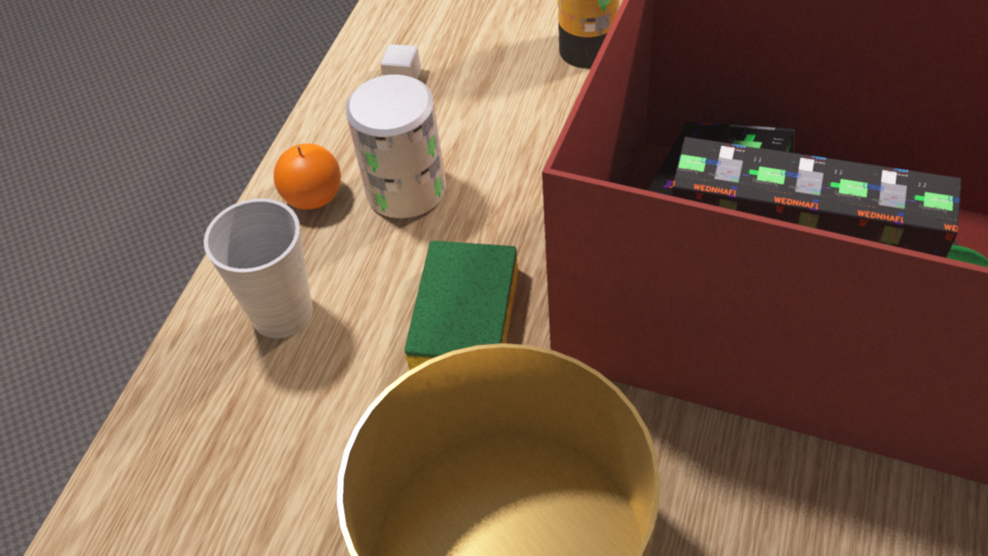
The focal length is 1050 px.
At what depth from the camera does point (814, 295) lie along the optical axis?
2.164 feet

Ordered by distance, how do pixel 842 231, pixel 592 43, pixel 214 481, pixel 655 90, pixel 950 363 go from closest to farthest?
1. pixel 950 363
2. pixel 842 231
3. pixel 214 481
4. pixel 655 90
5. pixel 592 43

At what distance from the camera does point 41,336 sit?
1926 mm

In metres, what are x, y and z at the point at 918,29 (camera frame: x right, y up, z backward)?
(0.315, 0.185, -0.782)

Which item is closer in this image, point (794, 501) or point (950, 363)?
point (950, 363)

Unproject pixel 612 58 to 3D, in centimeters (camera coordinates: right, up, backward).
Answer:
(8.6, 15.8, -75.9)

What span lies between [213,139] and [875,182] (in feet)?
5.653

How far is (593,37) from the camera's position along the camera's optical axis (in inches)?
40.10

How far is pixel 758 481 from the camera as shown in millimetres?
764

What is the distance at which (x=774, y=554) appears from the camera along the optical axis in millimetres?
730

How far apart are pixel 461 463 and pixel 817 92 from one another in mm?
415

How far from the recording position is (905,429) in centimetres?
73.2

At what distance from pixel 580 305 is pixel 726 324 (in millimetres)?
106

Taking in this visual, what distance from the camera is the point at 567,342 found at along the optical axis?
2.638ft

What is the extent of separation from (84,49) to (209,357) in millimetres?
1817

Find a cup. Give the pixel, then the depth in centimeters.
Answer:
(256, 245), 85.9 centimeters

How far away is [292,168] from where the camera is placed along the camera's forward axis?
919 millimetres

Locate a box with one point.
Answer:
(823, 194)

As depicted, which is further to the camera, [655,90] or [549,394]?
[655,90]
